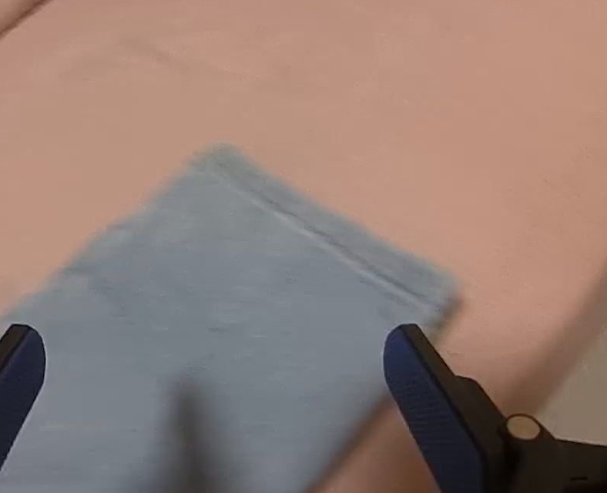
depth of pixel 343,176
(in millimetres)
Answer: ~231 mm
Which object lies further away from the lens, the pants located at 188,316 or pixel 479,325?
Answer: The pants located at 188,316
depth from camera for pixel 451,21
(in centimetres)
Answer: ~28.1 cm
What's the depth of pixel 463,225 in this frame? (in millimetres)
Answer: ~202 mm
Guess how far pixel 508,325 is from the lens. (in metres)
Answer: ~0.175 m
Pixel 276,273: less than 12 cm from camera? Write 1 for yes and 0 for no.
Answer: 0
